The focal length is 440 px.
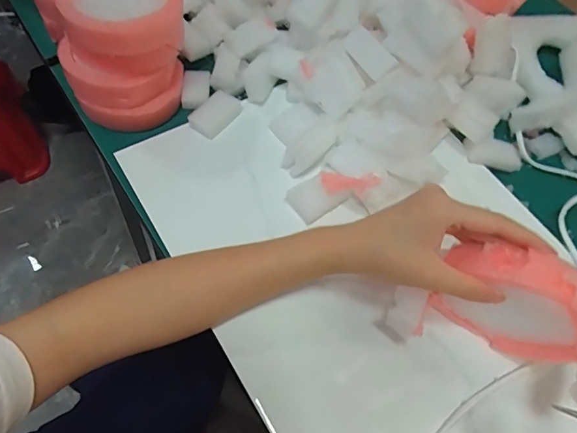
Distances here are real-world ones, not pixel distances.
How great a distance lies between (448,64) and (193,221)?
10.89 inches

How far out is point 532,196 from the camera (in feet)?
1.433

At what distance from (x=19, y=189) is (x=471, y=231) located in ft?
4.097

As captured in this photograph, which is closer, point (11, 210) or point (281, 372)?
point (281, 372)

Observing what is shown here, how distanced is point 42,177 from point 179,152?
1.010 metres

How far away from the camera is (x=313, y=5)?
0.407 m

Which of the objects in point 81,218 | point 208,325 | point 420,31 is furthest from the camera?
point 81,218

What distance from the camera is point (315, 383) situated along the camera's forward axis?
32.6 centimetres

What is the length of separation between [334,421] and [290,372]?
4.5 centimetres

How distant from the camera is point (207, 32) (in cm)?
44.7

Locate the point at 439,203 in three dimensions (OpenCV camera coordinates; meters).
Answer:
(0.094, -0.008, 0.288)

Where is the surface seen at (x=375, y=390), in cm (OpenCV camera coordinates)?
(6.3, 12.7, 32.7)

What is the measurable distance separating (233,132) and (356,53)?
0.140m

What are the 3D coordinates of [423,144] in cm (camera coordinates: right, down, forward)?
(11.2, -6.0, 37.9)

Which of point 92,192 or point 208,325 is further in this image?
point 92,192

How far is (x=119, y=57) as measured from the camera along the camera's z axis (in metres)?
0.346

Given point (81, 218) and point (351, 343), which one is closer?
point (351, 343)

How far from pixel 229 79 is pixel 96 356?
280 mm

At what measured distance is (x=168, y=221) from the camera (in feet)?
1.342

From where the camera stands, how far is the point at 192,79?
1.427 ft

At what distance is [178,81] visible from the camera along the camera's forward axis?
1.377ft

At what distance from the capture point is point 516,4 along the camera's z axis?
1.640 feet

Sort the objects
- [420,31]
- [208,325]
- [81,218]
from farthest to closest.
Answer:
1. [81,218]
2. [420,31]
3. [208,325]
